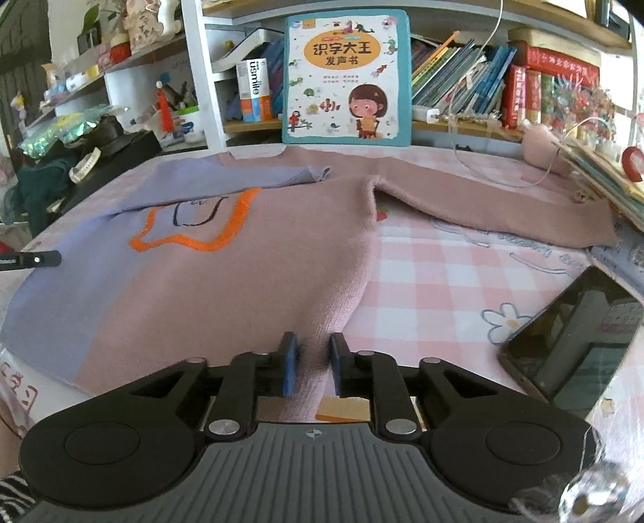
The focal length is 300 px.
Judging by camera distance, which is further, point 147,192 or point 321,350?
point 147,192

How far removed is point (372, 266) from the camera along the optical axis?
221mm

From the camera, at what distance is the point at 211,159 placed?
1.509 ft

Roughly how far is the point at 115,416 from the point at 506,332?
0.204 meters

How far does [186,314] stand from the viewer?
18.3 cm

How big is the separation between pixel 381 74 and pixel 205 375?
55.1 centimetres

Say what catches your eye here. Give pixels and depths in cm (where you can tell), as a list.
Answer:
- phone (572, 338)
- pink sleeve (503, 205): 28.1 cm

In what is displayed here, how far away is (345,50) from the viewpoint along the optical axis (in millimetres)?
449

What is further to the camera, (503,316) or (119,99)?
(119,99)

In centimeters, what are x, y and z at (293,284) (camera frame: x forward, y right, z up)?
(21.1, -1.3, -1.1)

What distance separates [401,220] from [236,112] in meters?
0.533

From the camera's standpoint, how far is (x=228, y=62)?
516 millimetres

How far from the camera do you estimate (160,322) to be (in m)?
0.175

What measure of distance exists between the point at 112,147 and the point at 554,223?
33.50 inches

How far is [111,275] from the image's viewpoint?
239 mm

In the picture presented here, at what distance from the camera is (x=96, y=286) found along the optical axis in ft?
0.748

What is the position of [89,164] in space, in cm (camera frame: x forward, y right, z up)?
(52.7, -52.1, 24.3)
